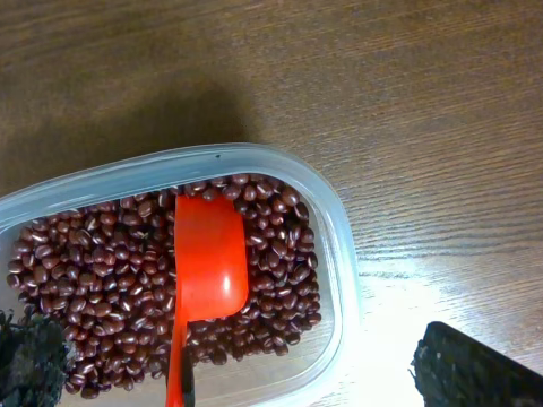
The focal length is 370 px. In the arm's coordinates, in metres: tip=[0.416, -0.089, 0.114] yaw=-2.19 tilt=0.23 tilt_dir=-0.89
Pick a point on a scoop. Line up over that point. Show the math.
Scoop: pixel (210, 260)
Where the gripper would land: (238, 260)
Error right in the image ~ -0.011 m
Error up in the image ~ 0.002 m
Image right, in the arm's axes = (cos(yaw), sin(yaw)) = (cos(-2.19), sin(-2.19)) = (-0.580, -0.814)
Image up, in the arm's axes = (-sin(yaw), cos(yaw)) = (0.814, -0.580)
Move = error right * image right + error up * image up = -0.011 * (-0.580, -0.814) + 0.002 * (0.814, -0.580) = (0.008, 0.008) m
Target = tip + move = (0.416, -0.089) + (0.008, 0.008) = (0.424, -0.081) m
Distance to move = sqrt(0.008**2 + 0.008**2) = 0.011 m
Lined up before the move (within 0.02 m)? 0.011 < 0.02, so yes
